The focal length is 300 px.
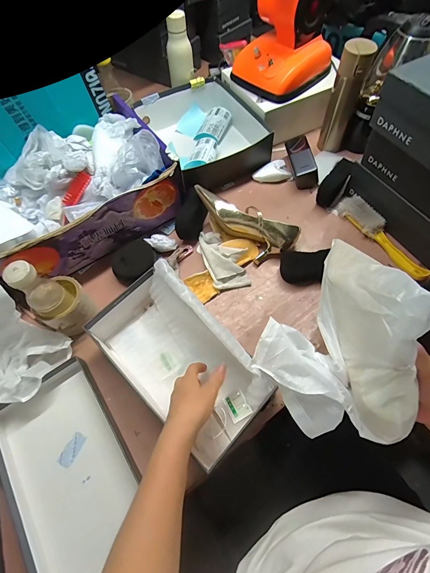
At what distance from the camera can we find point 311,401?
34.3cm

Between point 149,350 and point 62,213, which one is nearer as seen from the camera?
point 149,350

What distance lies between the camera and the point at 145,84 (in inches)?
39.31

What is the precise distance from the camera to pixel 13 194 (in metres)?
0.657

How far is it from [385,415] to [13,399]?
0.524 m

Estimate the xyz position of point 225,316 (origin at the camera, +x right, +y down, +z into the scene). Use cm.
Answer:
(2.1, 5.7, 59.1)

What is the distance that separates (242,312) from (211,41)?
2.949 feet

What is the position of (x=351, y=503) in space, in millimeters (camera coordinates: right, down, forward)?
(168, 267, 381)

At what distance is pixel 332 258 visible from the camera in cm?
38.8

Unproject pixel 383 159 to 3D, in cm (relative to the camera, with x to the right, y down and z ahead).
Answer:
(32.3, -24.3, 56.3)

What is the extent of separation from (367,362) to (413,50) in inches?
30.40

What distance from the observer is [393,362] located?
264mm

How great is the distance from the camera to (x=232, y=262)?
61.2 centimetres

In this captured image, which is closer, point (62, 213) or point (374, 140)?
point (374, 140)

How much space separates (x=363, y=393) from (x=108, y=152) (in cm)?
64.9

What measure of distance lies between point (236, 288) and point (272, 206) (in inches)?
9.30

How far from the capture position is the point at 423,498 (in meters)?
0.972

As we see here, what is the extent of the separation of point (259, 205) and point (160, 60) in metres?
0.624

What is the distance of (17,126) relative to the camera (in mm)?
627

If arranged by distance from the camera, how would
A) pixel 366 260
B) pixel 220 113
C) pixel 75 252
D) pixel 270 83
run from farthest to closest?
pixel 220 113 → pixel 270 83 → pixel 75 252 → pixel 366 260

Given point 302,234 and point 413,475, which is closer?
point 302,234

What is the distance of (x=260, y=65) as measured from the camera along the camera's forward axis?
2.262 ft

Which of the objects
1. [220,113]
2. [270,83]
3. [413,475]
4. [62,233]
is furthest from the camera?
[413,475]
